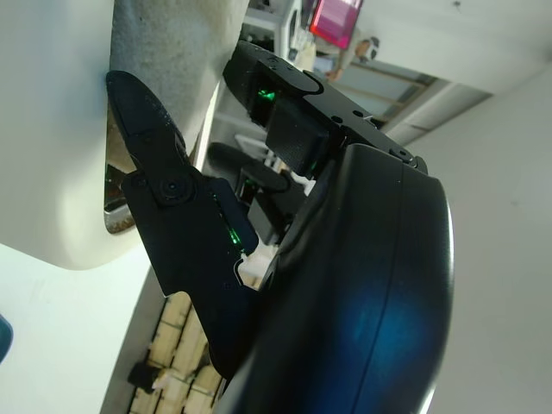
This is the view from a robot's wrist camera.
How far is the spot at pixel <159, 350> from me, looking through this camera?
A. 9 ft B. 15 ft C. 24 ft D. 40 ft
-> A. 9 ft
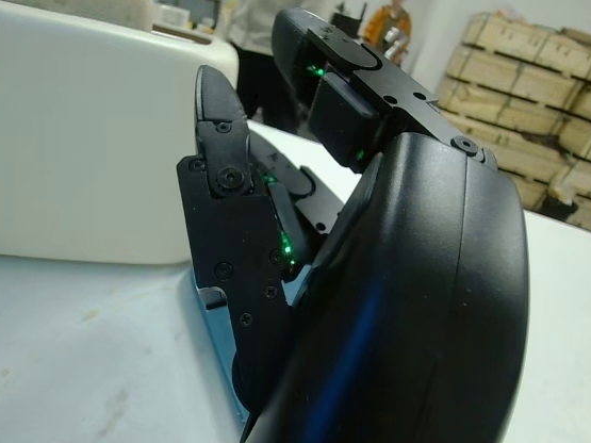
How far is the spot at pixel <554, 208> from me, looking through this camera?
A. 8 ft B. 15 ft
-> A. 8 ft
